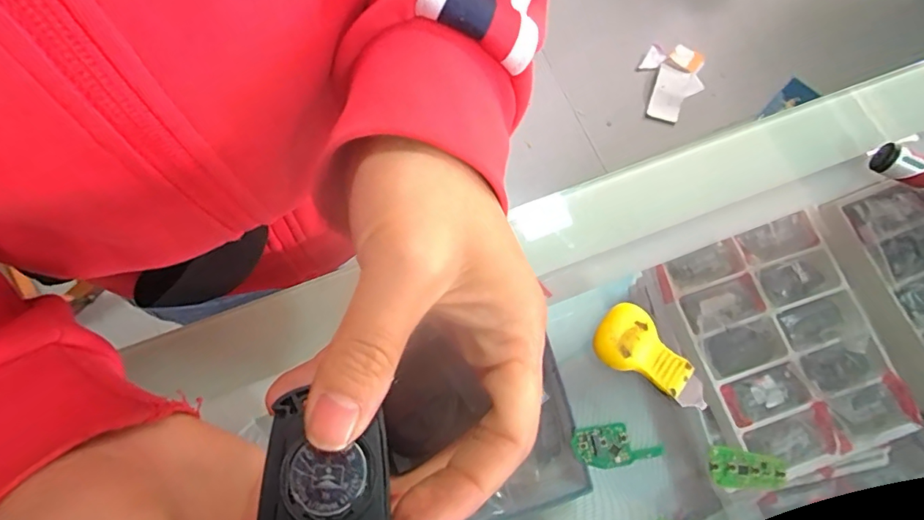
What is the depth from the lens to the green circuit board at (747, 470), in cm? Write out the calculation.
Edge pixels: (708, 463), (786, 480)
Physical span across the view ~ 4.4 cm
Span in the image = sqrt((786 - 708)**2 + (480 - 463)**2) = 80 px
Focal length ~ 490 px
Distance from the camera = focal length * physical span / span in the image = 490 * 4.4 / 80 = 26.9 cm
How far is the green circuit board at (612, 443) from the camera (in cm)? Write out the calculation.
Edge pixels: (577, 457), (662, 444)
Physical span across the view ~ 4.8 cm
Span in the image = sqrt((662 - 577)**2 + (457 - 444)**2) = 86 px
Distance from the camera = focal length * physical span / span in the image = 490 * 4.8 / 86 = 27.3 cm
